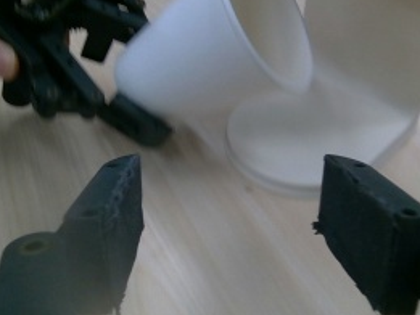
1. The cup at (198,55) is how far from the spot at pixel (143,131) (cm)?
5.7 centimetres.
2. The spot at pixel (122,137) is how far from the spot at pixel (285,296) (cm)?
15.7 centimetres.
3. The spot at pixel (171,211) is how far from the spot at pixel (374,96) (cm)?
16.6 centimetres.
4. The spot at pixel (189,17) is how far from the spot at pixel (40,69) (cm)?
8.7 centimetres.
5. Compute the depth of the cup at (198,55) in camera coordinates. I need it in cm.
17.0 centimetres.
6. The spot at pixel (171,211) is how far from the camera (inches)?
8.3 inches.
